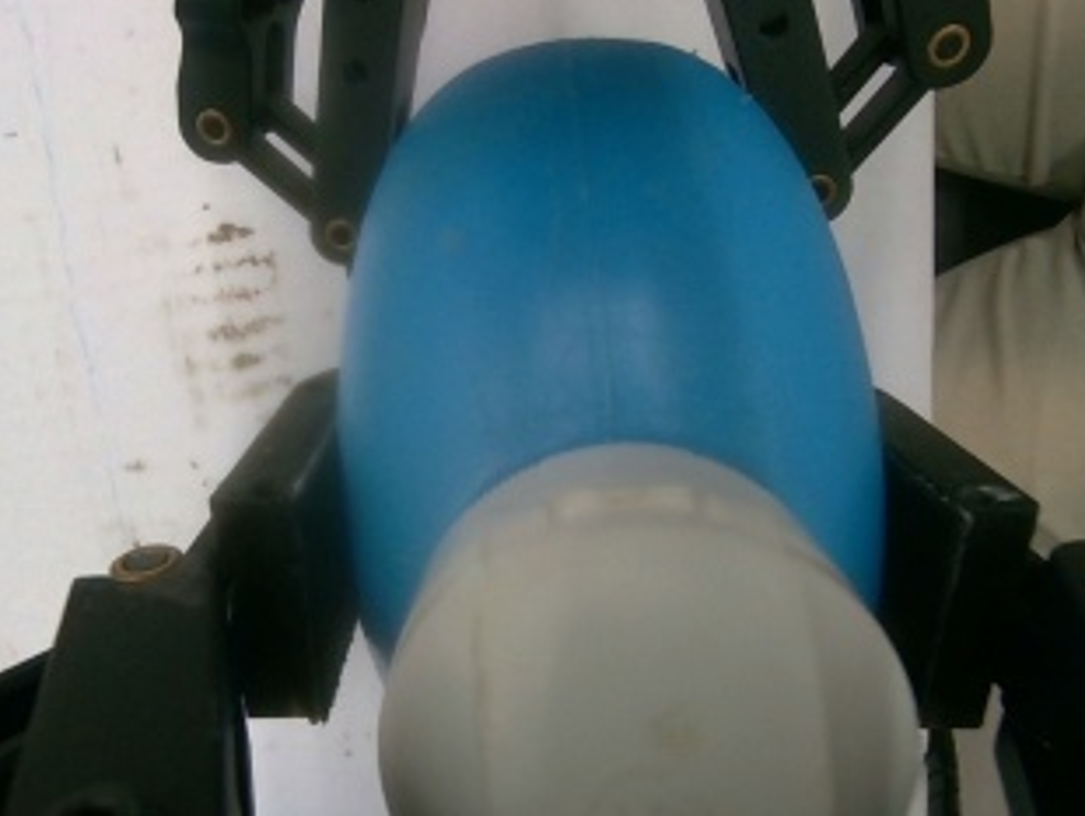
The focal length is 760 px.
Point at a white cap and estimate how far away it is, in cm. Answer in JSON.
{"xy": [645, 667], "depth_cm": 5.3}
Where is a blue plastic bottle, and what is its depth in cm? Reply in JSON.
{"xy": [603, 299], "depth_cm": 7.2}
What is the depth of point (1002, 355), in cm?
37.6
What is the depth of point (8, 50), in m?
0.259
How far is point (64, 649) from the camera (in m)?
0.061
